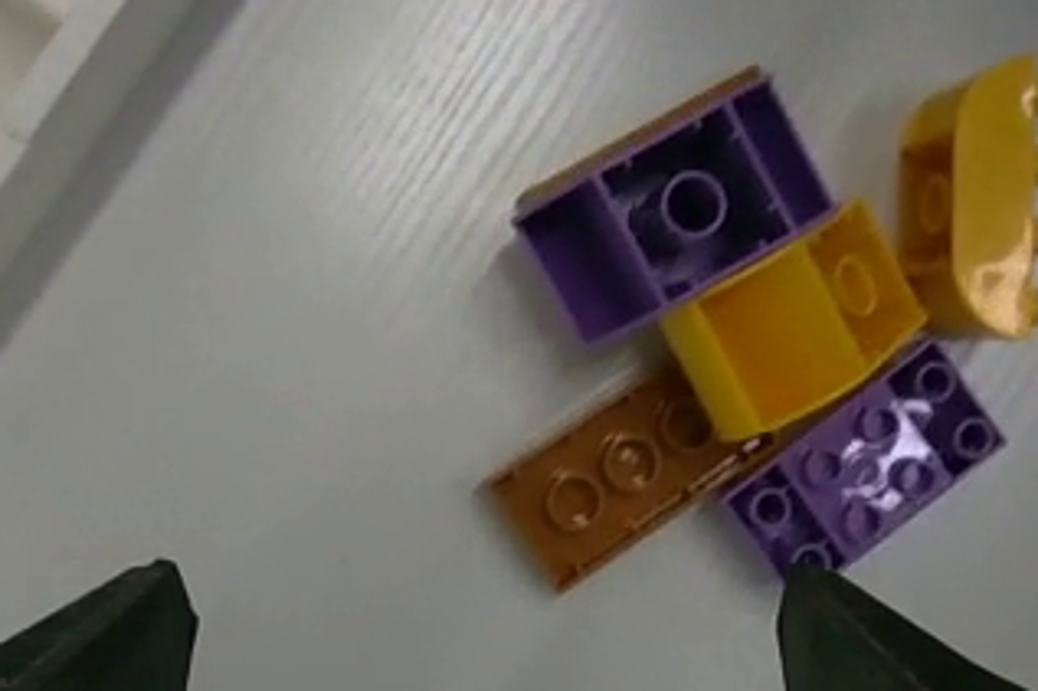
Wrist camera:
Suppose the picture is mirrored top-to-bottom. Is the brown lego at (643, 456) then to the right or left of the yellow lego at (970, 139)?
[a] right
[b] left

b

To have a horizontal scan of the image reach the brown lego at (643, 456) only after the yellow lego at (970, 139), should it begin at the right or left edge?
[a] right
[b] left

a

